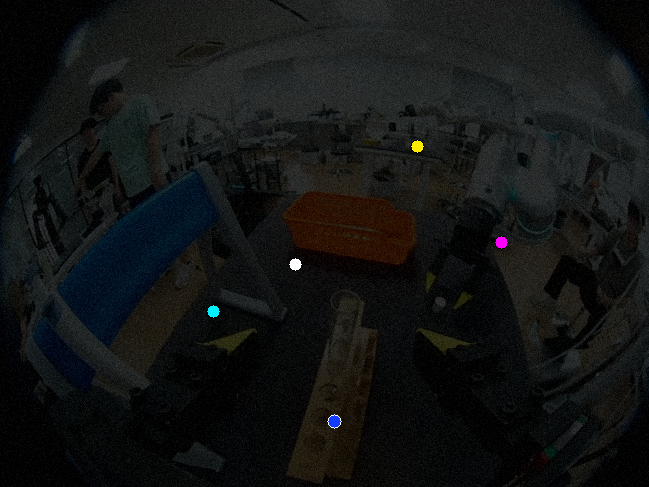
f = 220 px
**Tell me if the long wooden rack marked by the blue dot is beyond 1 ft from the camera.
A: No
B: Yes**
A

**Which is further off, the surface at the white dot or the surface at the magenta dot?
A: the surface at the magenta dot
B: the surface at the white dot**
A

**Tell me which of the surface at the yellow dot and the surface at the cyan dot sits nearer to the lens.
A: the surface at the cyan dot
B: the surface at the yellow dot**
A

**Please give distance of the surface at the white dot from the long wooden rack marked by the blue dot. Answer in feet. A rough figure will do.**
1 ft.

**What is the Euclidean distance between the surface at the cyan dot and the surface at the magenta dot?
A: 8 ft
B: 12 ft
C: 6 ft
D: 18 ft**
A

